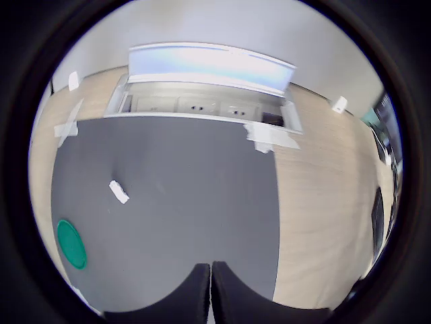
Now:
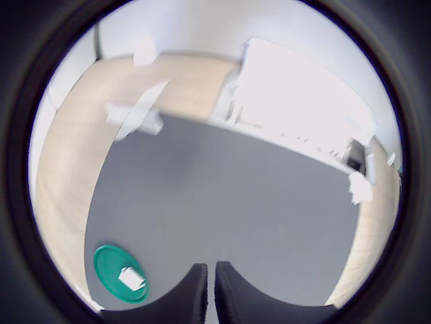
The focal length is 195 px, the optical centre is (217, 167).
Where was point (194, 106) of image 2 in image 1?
[96, 109]
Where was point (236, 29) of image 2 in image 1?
[125, 41]
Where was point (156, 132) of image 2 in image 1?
[76, 133]
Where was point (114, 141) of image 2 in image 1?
[57, 148]
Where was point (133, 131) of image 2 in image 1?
[66, 137]
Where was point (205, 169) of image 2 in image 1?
[99, 150]
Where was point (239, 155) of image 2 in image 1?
[119, 134]
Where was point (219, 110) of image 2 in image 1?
[110, 107]
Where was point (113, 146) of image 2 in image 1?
[58, 152]
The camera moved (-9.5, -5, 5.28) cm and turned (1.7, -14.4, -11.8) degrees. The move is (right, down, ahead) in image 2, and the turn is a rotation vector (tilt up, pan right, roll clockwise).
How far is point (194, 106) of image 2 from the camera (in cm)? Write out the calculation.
In image 1: (96, 109)
Lens distortion: too large to triangulate
Estimated depth ≈ 24.5 cm
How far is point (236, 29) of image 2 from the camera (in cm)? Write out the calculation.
In image 1: (125, 41)
Lens distortion: too large to triangulate
Estimated depth ≈ 20.2 cm
